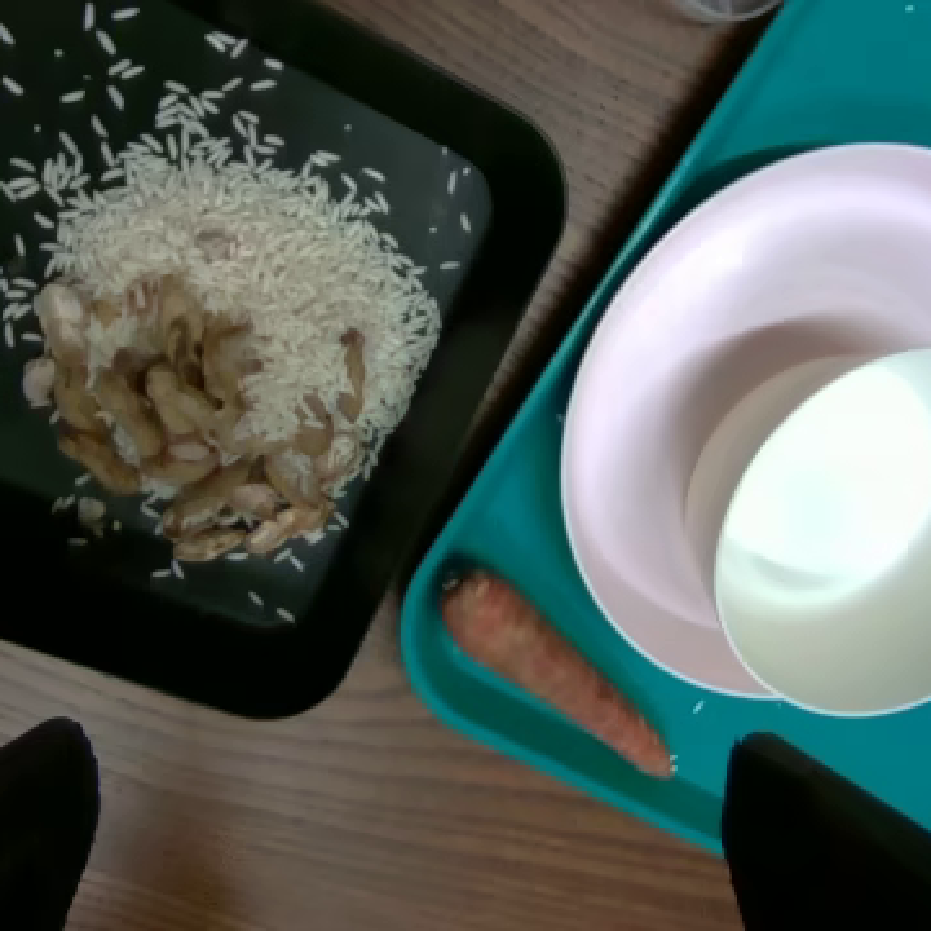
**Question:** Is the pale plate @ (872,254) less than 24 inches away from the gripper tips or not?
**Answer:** Yes

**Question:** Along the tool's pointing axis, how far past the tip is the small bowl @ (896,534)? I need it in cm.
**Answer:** 18.6 centimeters

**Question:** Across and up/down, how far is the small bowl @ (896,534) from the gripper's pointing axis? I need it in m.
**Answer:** 0.172 meters right / 0.079 meters down

